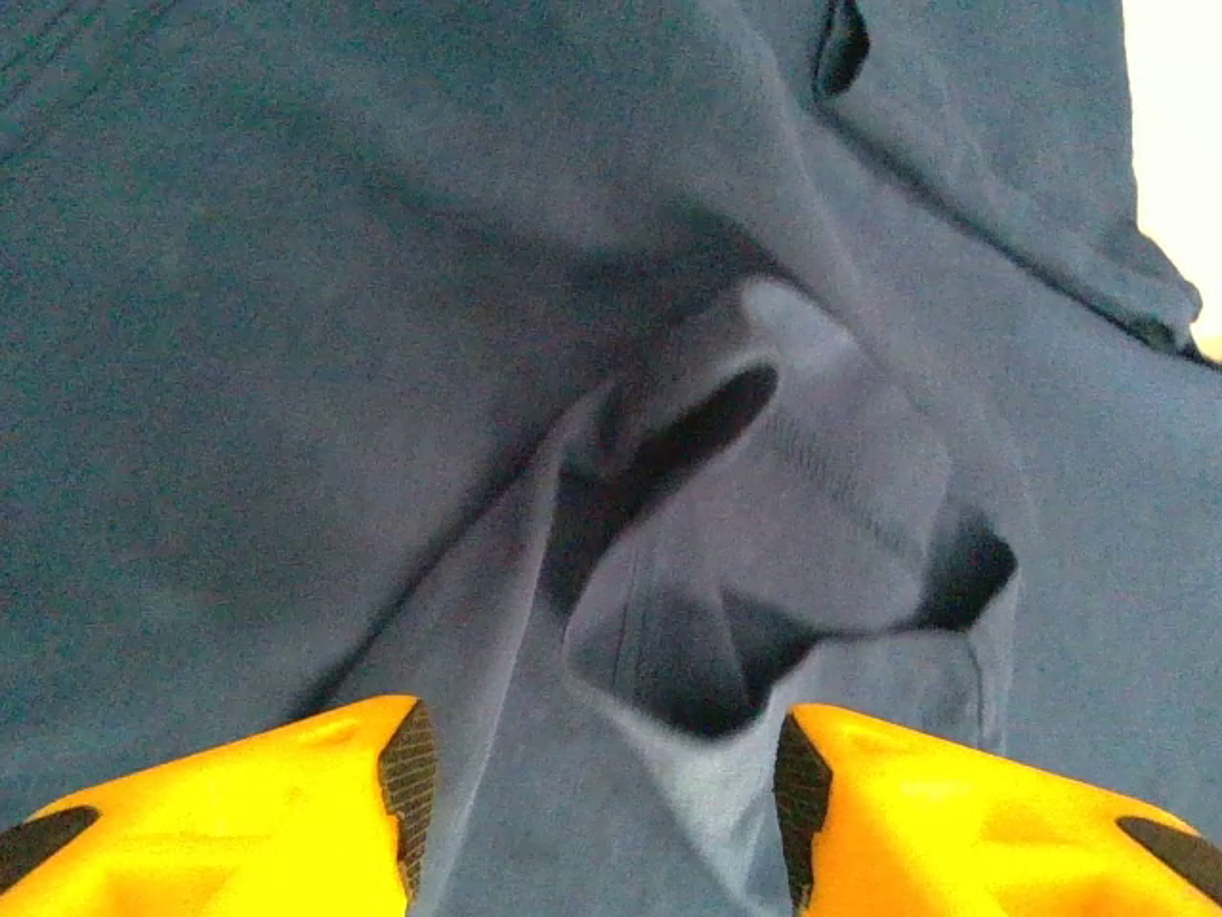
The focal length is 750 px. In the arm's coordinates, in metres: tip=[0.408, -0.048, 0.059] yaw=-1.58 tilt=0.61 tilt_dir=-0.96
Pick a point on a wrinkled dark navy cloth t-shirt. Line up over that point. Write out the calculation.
Wrinkled dark navy cloth t-shirt: pixel (617, 381)
Where the gripper would land: (483, 635)
Gap right in the picture ≈ 0.025 m
Gap up in the picture ≈ 0.044 m
Picture right, in the arm's axes = (cos(yaw), sin(yaw)) = (cos(-1.58), sin(-1.58)) = (-0.009, -1.000)
Picture up, in the arm's axes = (-sin(yaw), cos(yaw)) = (1.000, -0.009)
Move = gap right × picture right + gap up × picture up = 0.025 × (-0.009, -1.000) + 0.044 × (1.000, -0.009) = (0.044, -0.025) m
Goal = tip + move = (0.408, -0.048) + (0.044, -0.025) = (0.452, -0.073) m
Distance to move = √(0.044² + (-0.025)²) = 0.051 m
Lined up before moving (within 0.02 m)? 0.051 ≥ 0.02, so no
